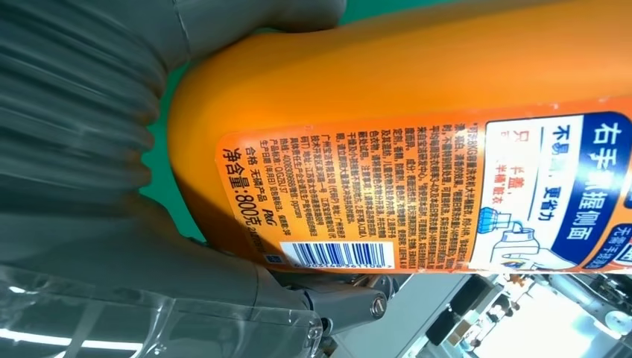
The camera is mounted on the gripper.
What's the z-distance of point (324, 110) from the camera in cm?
About 8.0 cm.
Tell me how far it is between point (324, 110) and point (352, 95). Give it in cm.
About 0.8 cm.
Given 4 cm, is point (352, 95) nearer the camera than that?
No.
